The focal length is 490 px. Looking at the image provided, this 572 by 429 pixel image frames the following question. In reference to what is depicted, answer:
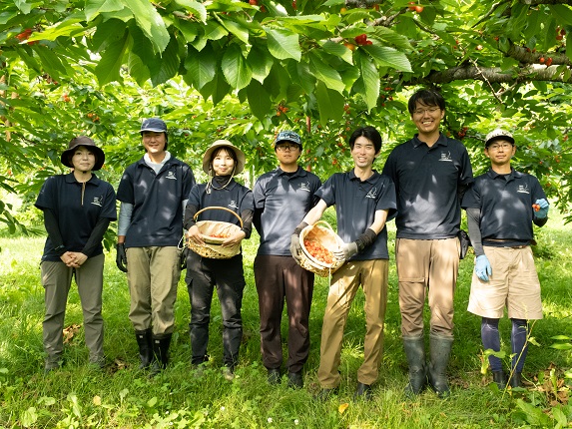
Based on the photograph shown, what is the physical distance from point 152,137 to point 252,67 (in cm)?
272

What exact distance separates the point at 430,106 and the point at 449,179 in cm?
55

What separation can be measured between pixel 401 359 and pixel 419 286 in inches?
37.6

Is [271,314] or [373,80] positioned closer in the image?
[373,80]

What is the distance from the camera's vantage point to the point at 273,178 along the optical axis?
155 inches

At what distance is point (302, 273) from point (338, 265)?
471 mm

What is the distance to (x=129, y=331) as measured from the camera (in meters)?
4.89

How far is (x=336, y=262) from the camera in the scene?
11.1 feet

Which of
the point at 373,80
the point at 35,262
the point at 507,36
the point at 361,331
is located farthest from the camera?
the point at 35,262

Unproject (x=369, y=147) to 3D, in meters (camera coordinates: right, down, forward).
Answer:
(0.62, -0.50, 3.61)

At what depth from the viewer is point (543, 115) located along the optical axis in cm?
437

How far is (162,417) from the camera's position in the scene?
10.6 ft

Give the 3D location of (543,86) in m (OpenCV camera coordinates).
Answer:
(2.03, -1.01, 3.81)

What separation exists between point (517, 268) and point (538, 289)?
222 mm

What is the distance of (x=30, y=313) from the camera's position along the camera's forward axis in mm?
5416

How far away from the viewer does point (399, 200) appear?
3.71m

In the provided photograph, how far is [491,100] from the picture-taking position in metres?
4.76

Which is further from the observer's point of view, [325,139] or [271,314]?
[325,139]

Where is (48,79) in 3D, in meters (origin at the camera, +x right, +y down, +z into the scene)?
(-2.39, -1.36, 4.98)

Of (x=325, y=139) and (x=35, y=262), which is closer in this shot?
(x=325, y=139)

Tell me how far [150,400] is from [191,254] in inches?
45.3

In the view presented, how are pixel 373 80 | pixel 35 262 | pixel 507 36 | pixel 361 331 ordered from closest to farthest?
pixel 373 80
pixel 507 36
pixel 361 331
pixel 35 262

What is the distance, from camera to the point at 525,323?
3.66 meters
